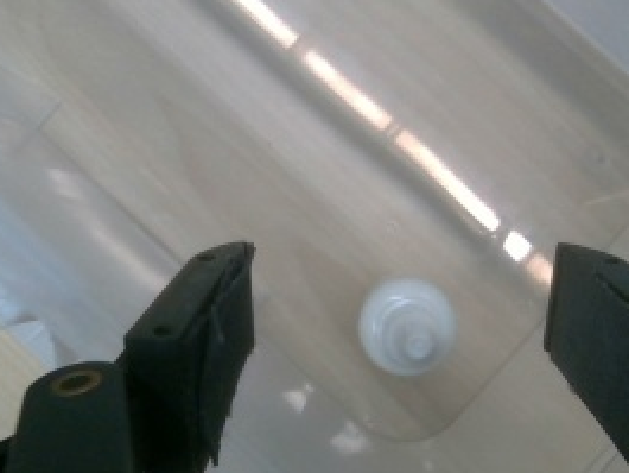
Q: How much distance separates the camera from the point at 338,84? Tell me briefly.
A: Looks like 22.0 cm.
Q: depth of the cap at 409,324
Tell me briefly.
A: About 21.4 cm from the camera.
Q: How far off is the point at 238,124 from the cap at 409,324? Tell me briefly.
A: Close to 11.1 cm.
